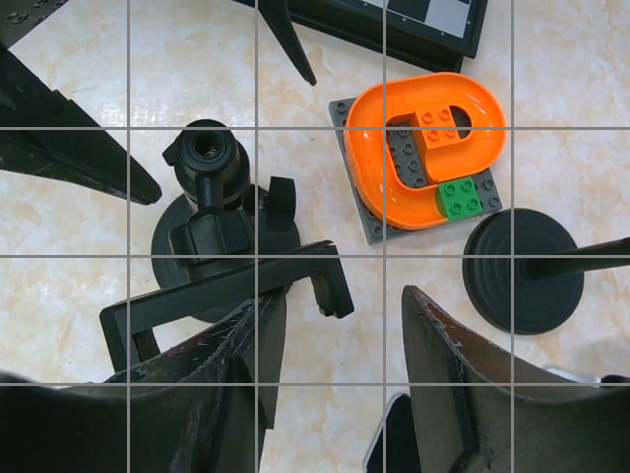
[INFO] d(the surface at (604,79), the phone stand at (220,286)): 48 cm.
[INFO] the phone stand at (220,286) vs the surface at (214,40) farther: The surface at (214,40).
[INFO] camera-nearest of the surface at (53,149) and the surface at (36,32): The surface at (53,149).
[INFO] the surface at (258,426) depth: 11 cm.
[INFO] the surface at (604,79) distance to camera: 42 cm.
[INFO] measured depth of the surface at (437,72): 39 cm.
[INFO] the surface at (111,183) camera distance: 18 cm.
